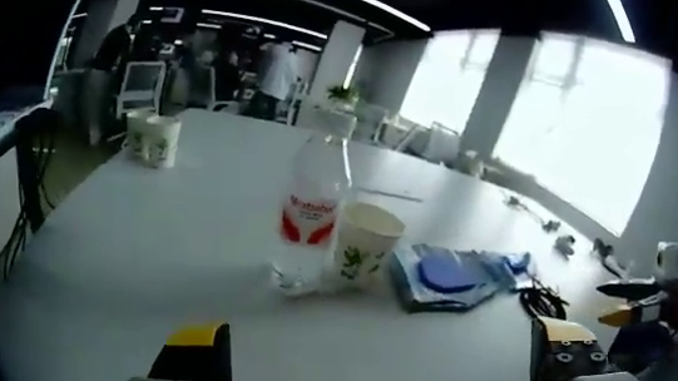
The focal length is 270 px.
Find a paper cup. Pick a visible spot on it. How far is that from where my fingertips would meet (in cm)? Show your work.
Where the fingertips would meet: pixel (366, 314), depth ≈ 12.4 cm
Paper cup: pixel (370, 232), depth ≈ 25.3 cm
Ahead = object depth − fingertip depth = 25.3 − 12.4 = 12.9 cm
Right of the fingertips ≈ 0.1 cm
Down from the fingertips ≈ -3.1 cm
Distance = √(ahead² + right² + down²) = √(12.9² + 0.1² + (-3.1)²) = 13.3 cm
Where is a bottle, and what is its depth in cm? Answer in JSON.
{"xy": [317, 192], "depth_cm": 20.7}
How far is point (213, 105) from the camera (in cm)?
201.9
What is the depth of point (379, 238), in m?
0.255
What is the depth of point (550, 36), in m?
2.093
